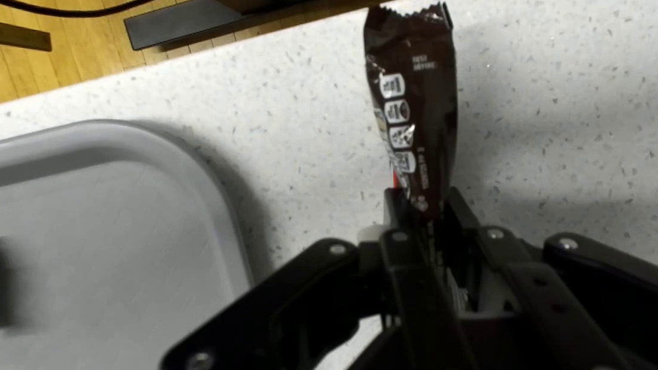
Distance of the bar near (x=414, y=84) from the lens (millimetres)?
It's about 131 millimetres away.
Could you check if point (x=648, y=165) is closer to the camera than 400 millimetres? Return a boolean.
True
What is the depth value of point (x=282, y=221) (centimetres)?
I'd estimate 20.7 centimetres.
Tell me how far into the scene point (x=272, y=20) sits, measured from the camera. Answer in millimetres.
Around 1024 millimetres.
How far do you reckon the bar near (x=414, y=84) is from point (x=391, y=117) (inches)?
0.5 inches or so.
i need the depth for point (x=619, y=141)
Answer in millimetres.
About 183 millimetres from the camera.
